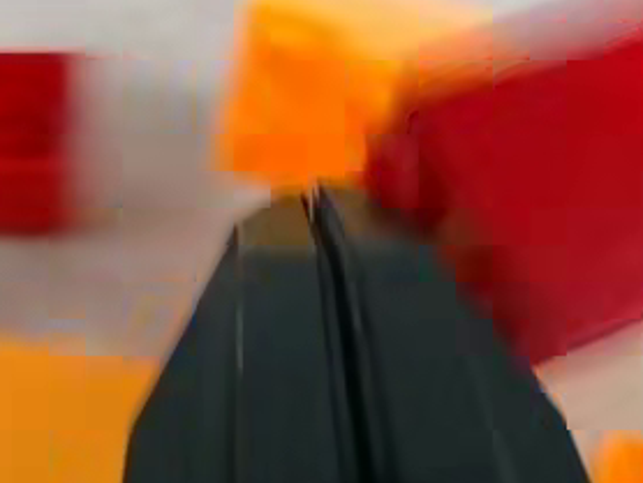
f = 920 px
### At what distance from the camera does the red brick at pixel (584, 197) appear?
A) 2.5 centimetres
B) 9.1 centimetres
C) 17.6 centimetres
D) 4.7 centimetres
B)

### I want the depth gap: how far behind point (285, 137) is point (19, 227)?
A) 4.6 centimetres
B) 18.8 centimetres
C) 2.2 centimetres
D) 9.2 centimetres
C)

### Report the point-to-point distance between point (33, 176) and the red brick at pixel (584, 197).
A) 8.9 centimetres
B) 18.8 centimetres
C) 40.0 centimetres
A)

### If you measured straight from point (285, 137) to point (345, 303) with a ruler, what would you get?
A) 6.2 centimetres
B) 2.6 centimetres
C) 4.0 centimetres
A)

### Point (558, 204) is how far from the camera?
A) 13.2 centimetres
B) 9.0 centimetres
B)

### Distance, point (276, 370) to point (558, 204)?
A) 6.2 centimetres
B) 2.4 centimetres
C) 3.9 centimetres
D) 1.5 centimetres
C)

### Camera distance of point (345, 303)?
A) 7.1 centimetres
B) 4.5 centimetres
A)

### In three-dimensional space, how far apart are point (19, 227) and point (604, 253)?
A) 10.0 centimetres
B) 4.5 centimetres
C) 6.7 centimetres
A)

